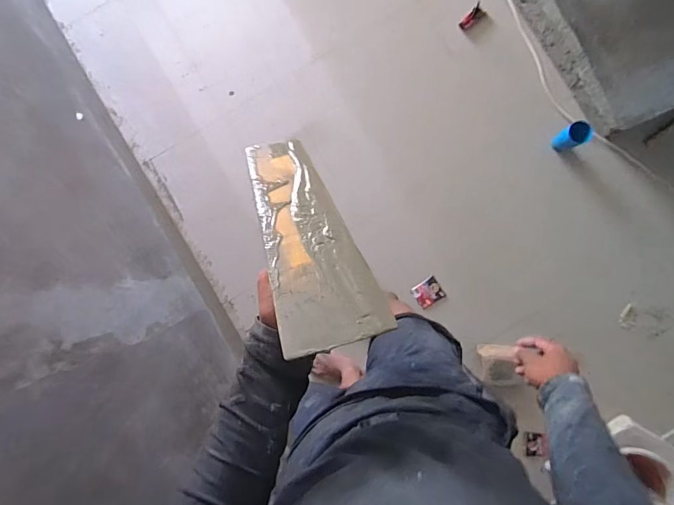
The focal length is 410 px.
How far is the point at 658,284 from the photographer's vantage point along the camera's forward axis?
150.4cm

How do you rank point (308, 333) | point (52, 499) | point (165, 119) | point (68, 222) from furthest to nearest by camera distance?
point (165, 119) → point (68, 222) → point (52, 499) → point (308, 333)

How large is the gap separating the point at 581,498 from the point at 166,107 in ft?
5.16

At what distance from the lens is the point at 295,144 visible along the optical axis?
1.805 feet

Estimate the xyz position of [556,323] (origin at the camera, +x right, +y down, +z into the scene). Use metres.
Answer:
(0.864, 0.283, 1.681)

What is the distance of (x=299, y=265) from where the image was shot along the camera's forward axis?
1.413 ft

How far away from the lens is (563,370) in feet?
2.06

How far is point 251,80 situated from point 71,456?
1.35 metres

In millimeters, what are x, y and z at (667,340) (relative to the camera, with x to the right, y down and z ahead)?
(1178, 318, 1545)

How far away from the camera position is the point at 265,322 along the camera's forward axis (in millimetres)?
435

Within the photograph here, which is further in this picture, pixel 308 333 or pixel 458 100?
pixel 458 100

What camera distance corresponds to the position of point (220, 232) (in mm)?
1487

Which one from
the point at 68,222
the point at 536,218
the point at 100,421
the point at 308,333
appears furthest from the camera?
the point at 536,218

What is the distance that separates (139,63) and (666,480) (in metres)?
2.16

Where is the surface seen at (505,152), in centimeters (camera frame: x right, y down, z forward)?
(66.0, -39.8, 167.6)

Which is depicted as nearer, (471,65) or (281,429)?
(281,429)

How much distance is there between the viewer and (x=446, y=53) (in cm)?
165.6

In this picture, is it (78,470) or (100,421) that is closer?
(78,470)

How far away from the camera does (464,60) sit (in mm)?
1617

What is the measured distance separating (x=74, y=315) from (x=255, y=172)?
40.2cm

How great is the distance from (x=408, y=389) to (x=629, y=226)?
4.266ft

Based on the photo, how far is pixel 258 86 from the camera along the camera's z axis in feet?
4.98

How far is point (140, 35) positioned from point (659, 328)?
212.8 centimetres
